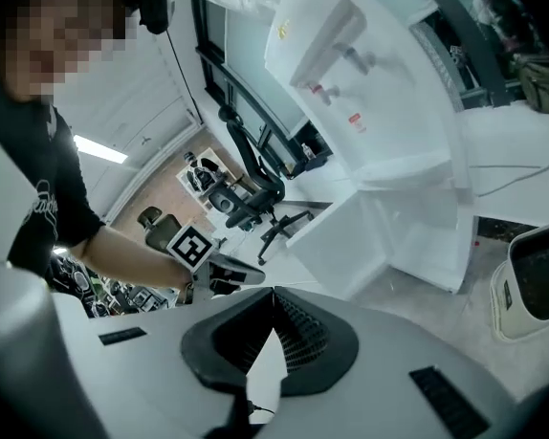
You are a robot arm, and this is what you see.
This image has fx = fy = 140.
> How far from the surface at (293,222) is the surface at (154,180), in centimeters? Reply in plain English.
Measured in 3D, the distance from the surface at (154,180) to the surface at (293,222) is 375.6 centimeters.
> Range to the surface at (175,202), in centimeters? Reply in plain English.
Along the camera's viewing axis, the surface at (175,202) is 321.1 centimeters out.
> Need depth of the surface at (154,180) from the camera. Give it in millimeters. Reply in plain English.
Along the camera's viewing axis, the surface at (154,180) is 3002 millimeters out.
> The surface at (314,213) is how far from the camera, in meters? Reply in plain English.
Measured from the camera, the surface at (314,213) is 1.429 meters away.
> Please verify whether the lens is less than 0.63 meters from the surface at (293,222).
No
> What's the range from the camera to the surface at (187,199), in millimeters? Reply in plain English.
From the lens, the surface at (187,199) is about 3263 millimeters away.
